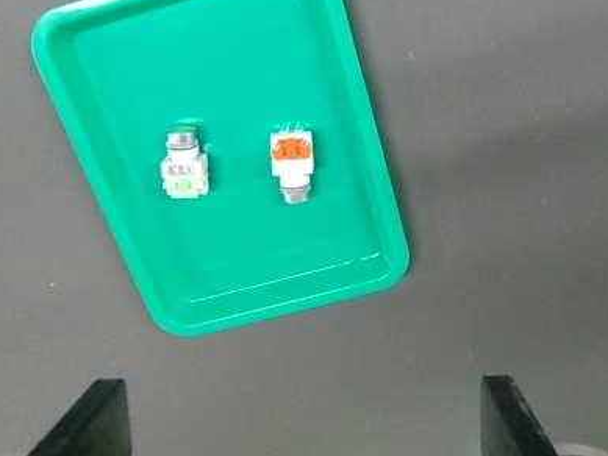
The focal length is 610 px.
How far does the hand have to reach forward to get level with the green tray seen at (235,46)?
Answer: About 387 millimeters.
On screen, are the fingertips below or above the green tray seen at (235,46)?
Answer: Below.
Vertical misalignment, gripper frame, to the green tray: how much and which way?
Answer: Up 156 millimeters.
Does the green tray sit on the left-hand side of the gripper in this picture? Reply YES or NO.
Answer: YES.
